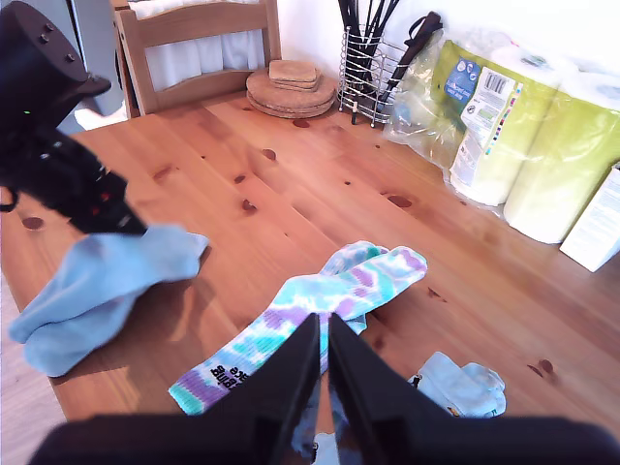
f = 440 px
The estimated depth of the spot at pixel (151, 160) from the camera is 72.5 centimeters.
The spot at pixel (40, 354) appears at a camera distance of 42.3 centimeters.
The camera sees the spot at pixel (90, 174) at a depth of 36.3 centimeters.
Of the spot at pixel (397, 377) and the spot at pixel (75, 58), the camera is closer to the spot at pixel (397, 377).
From where the picture was taken, the spot at pixel (316, 259) is about 58.9 centimeters away.
